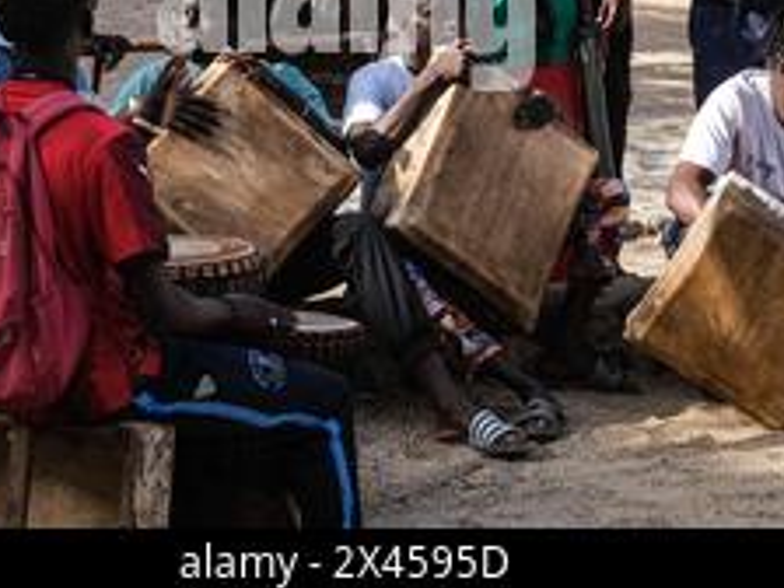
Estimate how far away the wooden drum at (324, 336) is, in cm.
579.7
